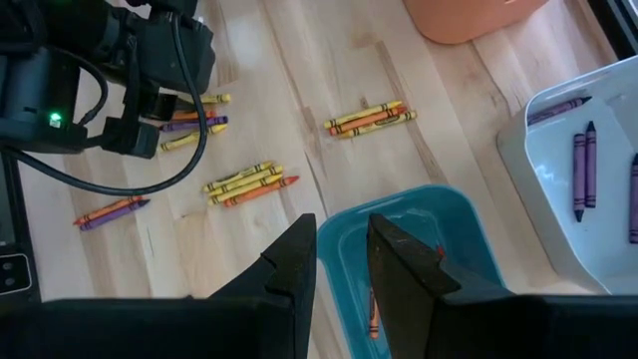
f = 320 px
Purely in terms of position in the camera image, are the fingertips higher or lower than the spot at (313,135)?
Lower.
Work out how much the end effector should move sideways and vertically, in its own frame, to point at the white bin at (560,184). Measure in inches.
Right: 9.7 inches; down: 2.8 inches.
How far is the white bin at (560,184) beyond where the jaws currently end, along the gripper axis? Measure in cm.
Approx. 21.7 centimetres.
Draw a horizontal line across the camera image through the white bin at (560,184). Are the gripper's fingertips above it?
No.
